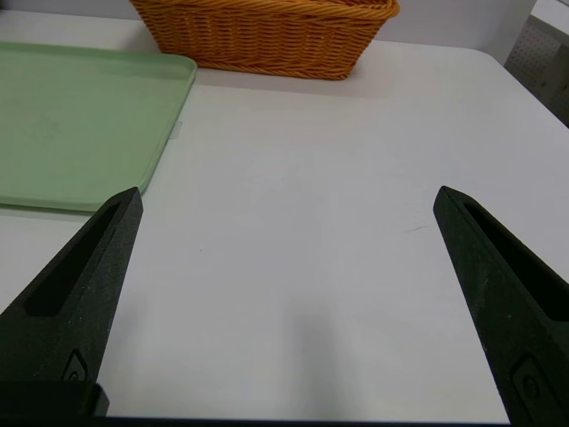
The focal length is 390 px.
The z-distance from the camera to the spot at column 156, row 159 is 12 inches.
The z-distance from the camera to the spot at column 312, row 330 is 8 inches.
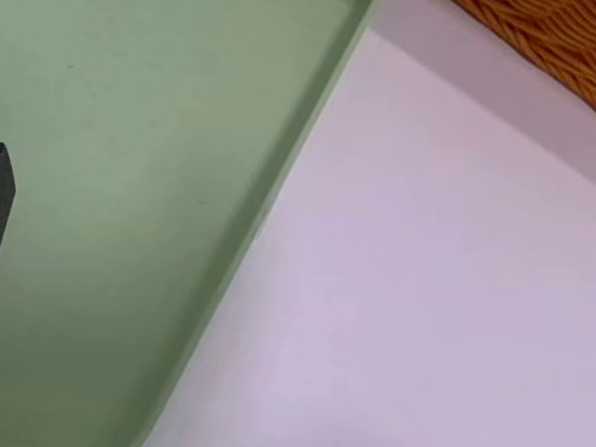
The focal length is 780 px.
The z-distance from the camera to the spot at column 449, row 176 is 12 inches.
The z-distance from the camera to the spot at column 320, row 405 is 10 inches.
